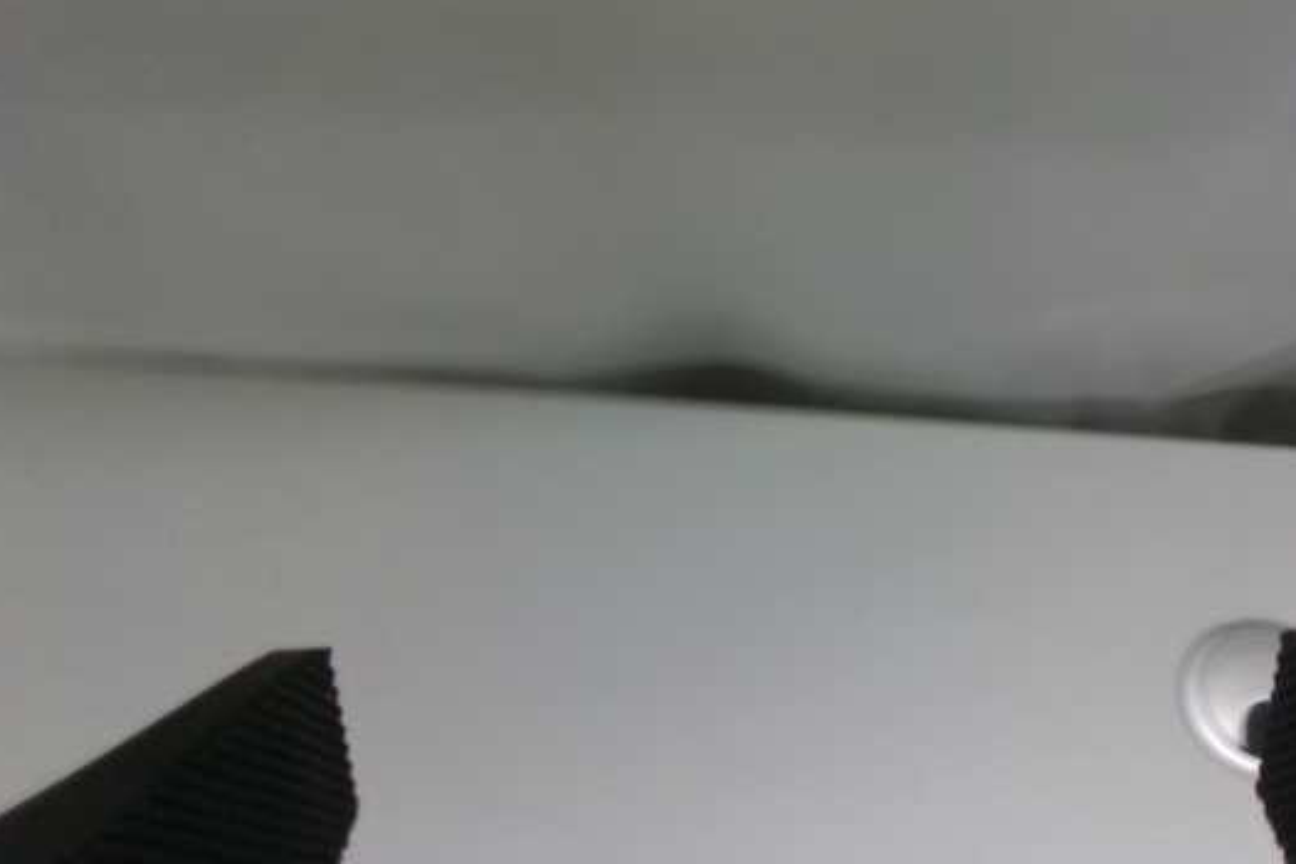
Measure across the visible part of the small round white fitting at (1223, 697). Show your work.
Physical size: about 4.9 cm
Opposite edges: (1213, 754), (1237, 620)
Apparent size = sqrt((1237 - 1213)^2 + (754 - 620)^2) = 136 px
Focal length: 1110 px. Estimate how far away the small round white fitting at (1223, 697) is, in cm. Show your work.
Depth = focal length * physical size / apparent size = 1110 * 4.9 / 136 = 40.0 cm
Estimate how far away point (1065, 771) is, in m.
0.379
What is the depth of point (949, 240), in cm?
38.9
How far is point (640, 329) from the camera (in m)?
0.445
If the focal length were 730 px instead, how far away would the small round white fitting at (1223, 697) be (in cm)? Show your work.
Depth = focal length * physical size / apparent size = 730 * 4.9 / 136 = 26.3 cm
